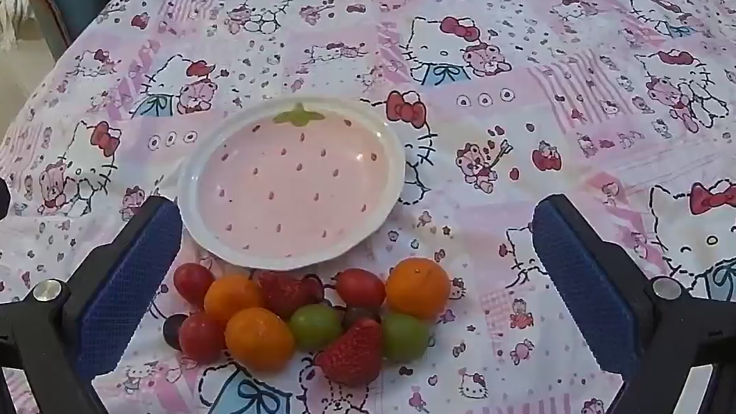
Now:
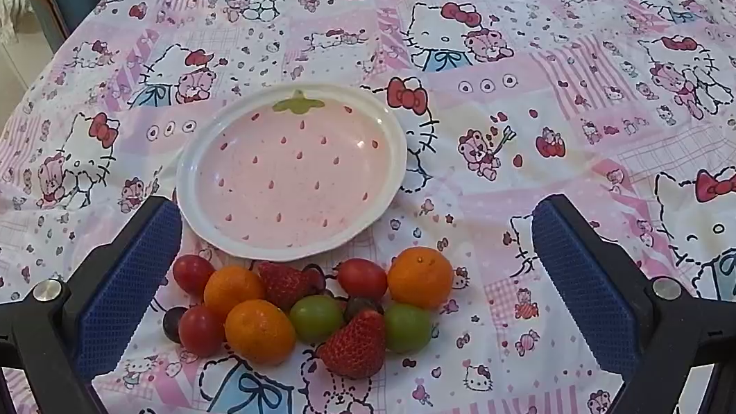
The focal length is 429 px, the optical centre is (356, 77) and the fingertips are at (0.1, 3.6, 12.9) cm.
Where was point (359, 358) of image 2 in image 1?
[356, 365]
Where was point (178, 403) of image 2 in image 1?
[178, 409]
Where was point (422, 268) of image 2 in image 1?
[419, 279]
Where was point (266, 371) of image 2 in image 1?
[264, 377]
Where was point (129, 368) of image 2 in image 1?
[129, 373]
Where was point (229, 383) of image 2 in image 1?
[229, 389]
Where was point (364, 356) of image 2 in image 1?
[361, 363]
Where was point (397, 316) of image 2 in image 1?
[394, 325]
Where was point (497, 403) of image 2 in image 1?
[491, 411]
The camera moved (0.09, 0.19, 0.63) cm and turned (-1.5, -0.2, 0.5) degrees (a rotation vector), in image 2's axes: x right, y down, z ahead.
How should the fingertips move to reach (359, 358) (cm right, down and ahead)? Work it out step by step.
Match in image 1: (356, 365)
Lens distortion: too large to triangulate
Depth by eye ≈ 20.3 cm
Right of the camera ≈ 0.1 cm
Down from the camera ≈ 15.8 cm
From the fingertips = (right, down, depth) − fingertips = (0.1, 15.8, 20.3) − (0.1, 3.6, 12.9) = (0.0, 12.2, 7.4) cm
Between the fingers? no
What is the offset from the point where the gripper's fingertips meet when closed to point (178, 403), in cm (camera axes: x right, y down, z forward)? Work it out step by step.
Match in image 1: (178, 409)
Lens distortion: too large to triangulate
Depth by eye ≈ 18.8 cm
Right of the camera ≈ -10.9 cm
Down from the camera ≈ 20.0 cm
From the fingertips = (right, down, depth) − fingertips = (-10.9, 20.0, 18.8) − (0.1, 3.6, 12.9) = (-11.0, 16.4, 5.9) cm
Between the fingers? no
